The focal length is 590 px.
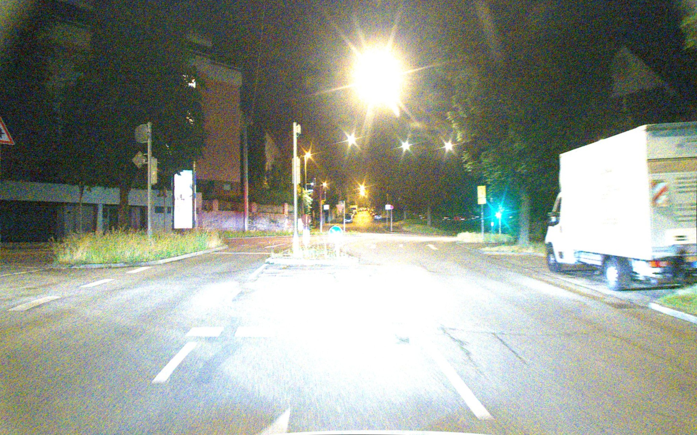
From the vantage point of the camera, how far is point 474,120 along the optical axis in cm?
2420

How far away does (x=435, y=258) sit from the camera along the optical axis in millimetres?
20900

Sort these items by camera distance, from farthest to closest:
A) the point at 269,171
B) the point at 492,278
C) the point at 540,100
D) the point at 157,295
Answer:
1. the point at 269,171
2. the point at 540,100
3. the point at 492,278
4. the point at 157,295

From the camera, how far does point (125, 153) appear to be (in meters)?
30.1

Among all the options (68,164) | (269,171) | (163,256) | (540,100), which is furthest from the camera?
(269,171)

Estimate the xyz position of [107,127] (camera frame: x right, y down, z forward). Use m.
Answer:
(-12.01, -4.04, 28.55)

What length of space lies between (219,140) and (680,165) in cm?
4431

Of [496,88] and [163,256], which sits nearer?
[163,256]

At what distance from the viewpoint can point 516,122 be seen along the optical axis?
2174cm

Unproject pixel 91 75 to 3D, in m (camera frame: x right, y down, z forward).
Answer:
(-12.82, -6.44, 28.61)

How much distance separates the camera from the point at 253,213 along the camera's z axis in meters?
48.8

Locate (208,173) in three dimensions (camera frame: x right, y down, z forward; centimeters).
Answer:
(-1205, -318, 4839)

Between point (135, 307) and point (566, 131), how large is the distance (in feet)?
55.6

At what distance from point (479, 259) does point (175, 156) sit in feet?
56.6

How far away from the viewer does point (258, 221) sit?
4916 centimetres

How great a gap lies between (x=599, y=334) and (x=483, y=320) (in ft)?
5.32

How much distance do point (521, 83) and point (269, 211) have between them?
32893 millimetres

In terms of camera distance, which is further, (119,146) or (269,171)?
(269,171)

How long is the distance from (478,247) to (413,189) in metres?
46.1

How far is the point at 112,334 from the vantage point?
7.56 m

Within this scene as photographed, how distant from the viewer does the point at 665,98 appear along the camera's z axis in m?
31.9

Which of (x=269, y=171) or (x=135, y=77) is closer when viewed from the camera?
(x=135, y=77)

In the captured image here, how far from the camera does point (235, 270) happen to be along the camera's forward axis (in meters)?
16.2
